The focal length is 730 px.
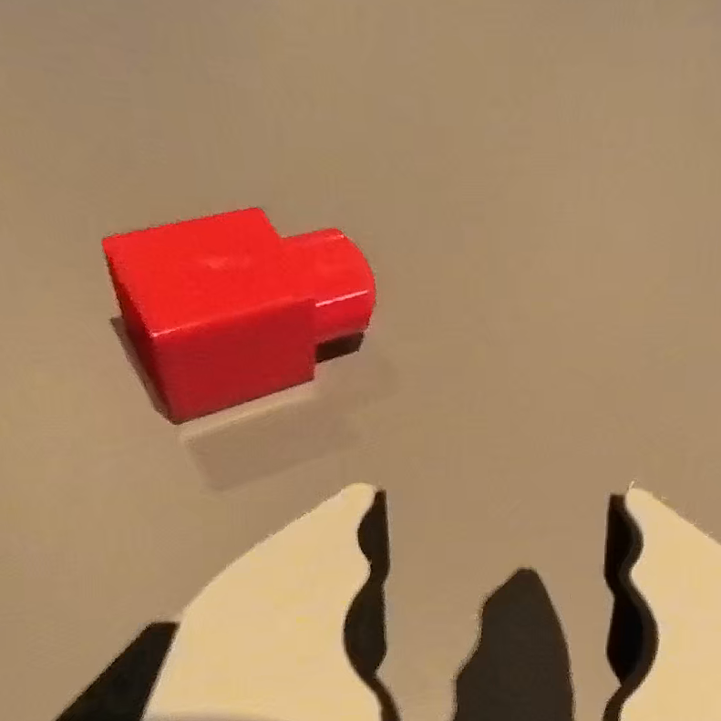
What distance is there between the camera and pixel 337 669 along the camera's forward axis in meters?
0.080

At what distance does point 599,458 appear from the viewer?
0.650 ft

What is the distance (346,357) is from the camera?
0.706 ft

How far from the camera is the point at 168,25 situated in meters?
0.304

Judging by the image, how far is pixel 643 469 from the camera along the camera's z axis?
0.196 meters

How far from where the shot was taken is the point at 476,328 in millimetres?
227
